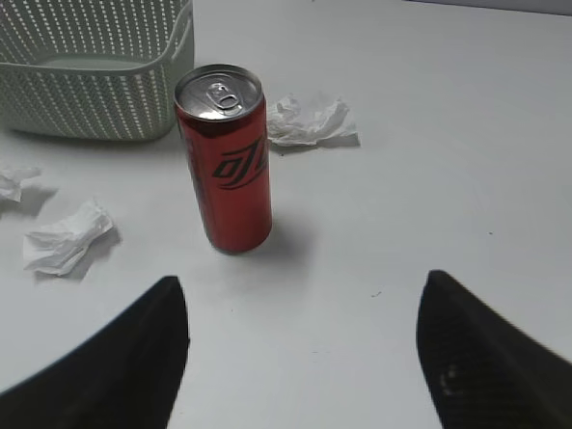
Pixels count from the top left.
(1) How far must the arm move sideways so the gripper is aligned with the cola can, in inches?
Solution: 1.9 inches left, roughly.
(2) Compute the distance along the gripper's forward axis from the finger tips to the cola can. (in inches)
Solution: About 7.4 inches.
